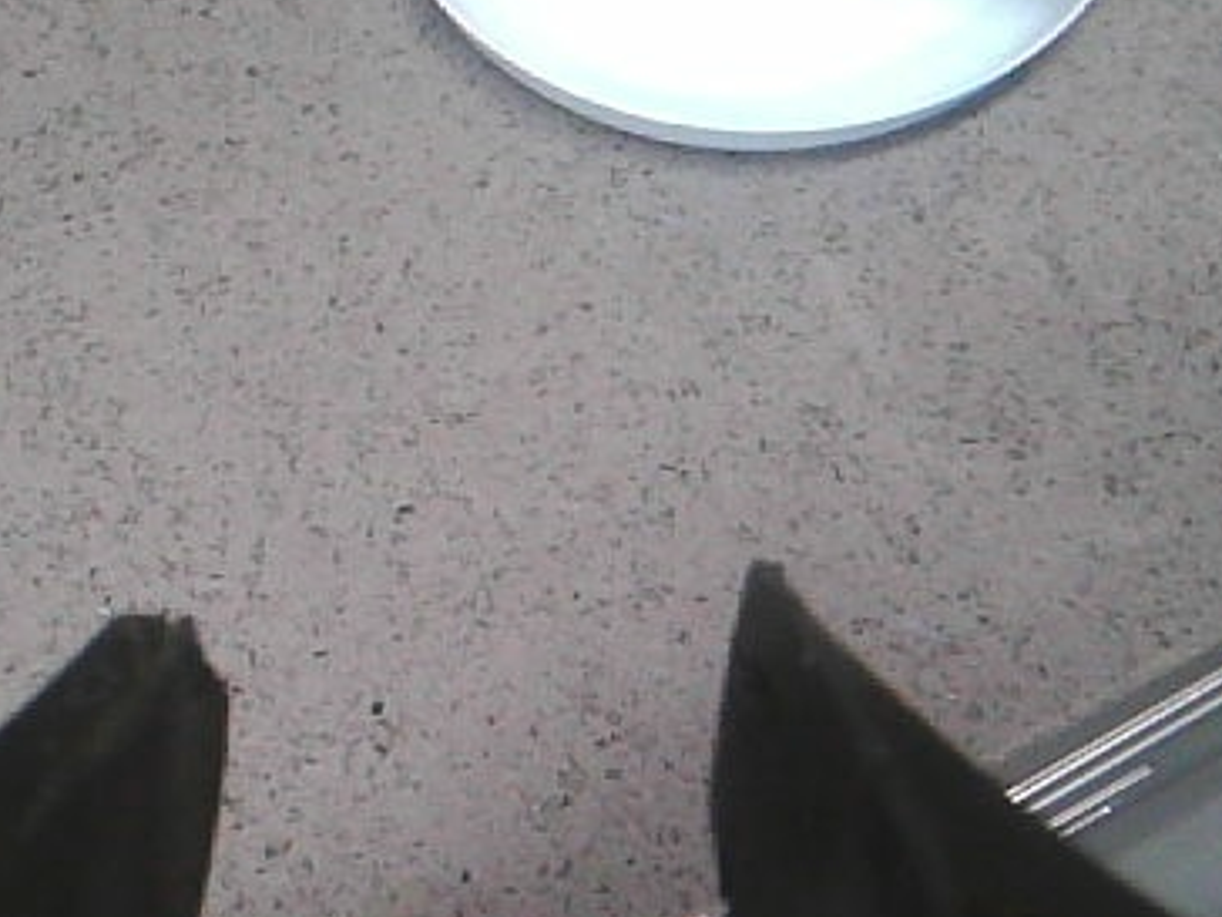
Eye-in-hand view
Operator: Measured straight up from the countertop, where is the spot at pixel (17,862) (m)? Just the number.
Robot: 0.225
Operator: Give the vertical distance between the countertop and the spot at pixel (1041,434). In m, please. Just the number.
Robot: 0.000
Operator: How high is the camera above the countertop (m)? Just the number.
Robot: 0.309
